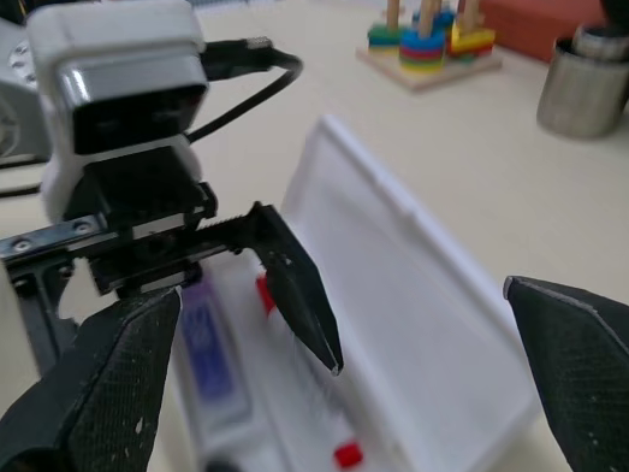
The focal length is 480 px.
What distance separates the surface at (276, 281) from the camera? Answer in mm. No need to be exact.
191
Find the red marker and give the pixel.
(345, 455)
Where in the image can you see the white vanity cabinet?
not in this picture
